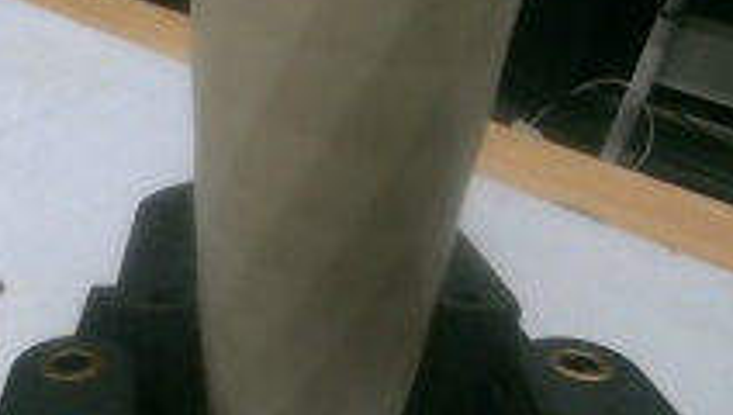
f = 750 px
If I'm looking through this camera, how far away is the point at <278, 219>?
approx. 6.0 cm
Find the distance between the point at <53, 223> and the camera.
approx. 33.3 cm
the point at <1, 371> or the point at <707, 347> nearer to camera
the point at <1, 371>
